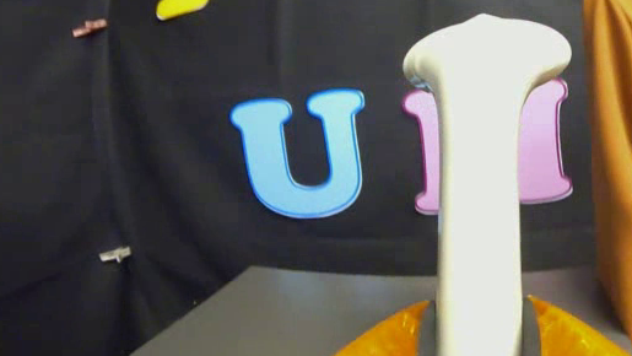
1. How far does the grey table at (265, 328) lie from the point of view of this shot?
The camera's distance to the grey table at (265, 328) comes out to 0.476 metres.
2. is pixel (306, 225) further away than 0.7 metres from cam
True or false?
true
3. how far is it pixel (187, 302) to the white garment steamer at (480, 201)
The distance from pixel (187, 302) to the white garment steamer at (480, 201) is 1.249 metres.
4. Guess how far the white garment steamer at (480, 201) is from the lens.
Measured from the camera, the white garment steamer at (480, 201) is 0.129 metres away.
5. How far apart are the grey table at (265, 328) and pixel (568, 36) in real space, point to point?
Taking depth into account, the grey table at (265, 328) and pixel (568, 36) are 0.849 metres apart.
